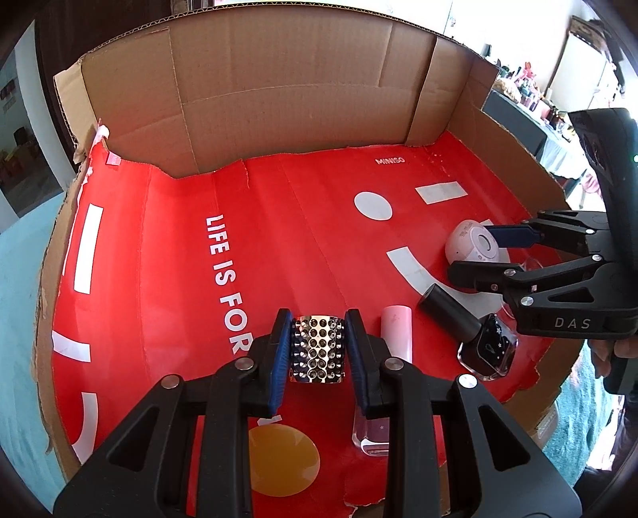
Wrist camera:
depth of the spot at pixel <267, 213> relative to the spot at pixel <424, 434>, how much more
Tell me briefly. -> The gap is 12.0 centimetres.
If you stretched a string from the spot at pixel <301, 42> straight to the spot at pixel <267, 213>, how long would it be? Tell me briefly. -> That's roughly 12.8 centimetres.
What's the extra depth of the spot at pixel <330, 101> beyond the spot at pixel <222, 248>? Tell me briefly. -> By about 2.8 centimetres.
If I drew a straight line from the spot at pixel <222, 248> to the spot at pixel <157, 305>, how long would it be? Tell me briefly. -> I'd say 5.6 centimetres.
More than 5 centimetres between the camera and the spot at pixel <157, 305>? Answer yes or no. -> Yes
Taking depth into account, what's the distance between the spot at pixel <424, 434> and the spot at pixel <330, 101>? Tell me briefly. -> About 21.7 centimetres, straight-line.
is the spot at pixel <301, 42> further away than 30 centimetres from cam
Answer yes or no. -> No
